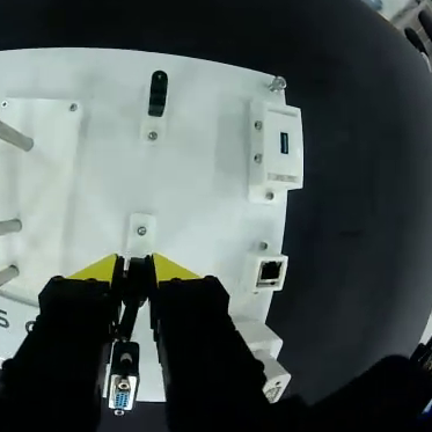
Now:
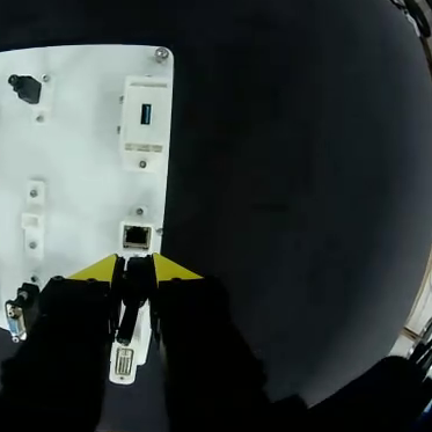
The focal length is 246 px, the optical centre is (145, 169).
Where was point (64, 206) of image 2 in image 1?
[179, 244]
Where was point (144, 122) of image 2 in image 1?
[283, 151]
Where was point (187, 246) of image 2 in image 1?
[292, 276]
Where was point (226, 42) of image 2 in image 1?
[316, 78]
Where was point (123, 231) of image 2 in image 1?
[259, 266]
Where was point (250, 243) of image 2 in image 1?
[337, 267]
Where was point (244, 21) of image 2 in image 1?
[326, 60]
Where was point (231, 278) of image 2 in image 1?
[320, 302]
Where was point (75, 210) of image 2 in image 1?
[194, 247]
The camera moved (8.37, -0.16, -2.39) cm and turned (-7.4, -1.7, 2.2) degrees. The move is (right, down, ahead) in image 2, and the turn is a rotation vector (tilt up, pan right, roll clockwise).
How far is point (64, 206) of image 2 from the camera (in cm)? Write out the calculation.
Same point in image 1: (179, 244)
Lens distortion: too large to triangulate
Depth by eye: about 16.7 cm
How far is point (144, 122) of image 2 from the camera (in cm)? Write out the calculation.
Same point in image 1: (283, 151)
Lens distortion: too large to triangulate
Depth by eye: about 14.6 cm
